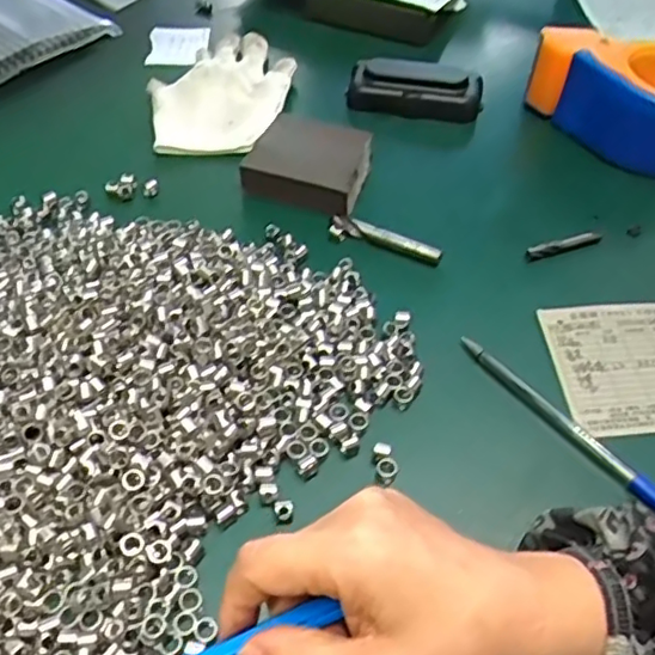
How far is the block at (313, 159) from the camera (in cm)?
49.6
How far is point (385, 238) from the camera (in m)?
0.458
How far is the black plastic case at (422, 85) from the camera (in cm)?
56.1
